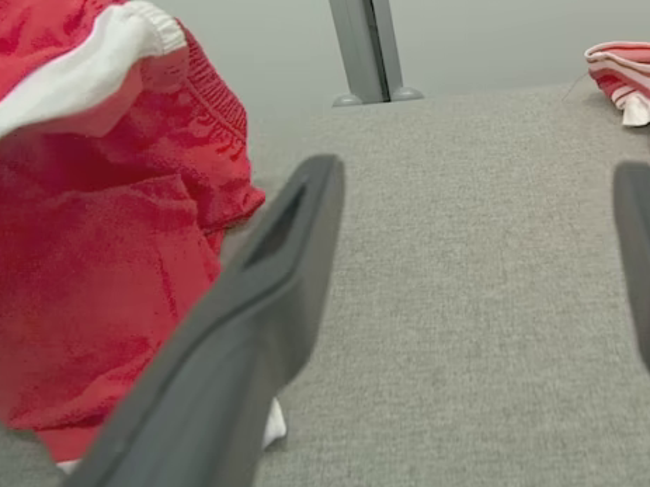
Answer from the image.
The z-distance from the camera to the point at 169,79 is 272 millimetres.
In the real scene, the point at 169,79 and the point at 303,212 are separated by 193 millimetres, point to point.
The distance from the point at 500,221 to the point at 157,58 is 173 millimetres.
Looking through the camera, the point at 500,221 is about 332 millimetres away.
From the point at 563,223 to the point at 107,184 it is 198 millimetres.
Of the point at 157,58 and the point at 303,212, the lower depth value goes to the point at 303,212.
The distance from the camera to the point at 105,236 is 279 millimetres.
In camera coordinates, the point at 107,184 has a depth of 284 millimetres.
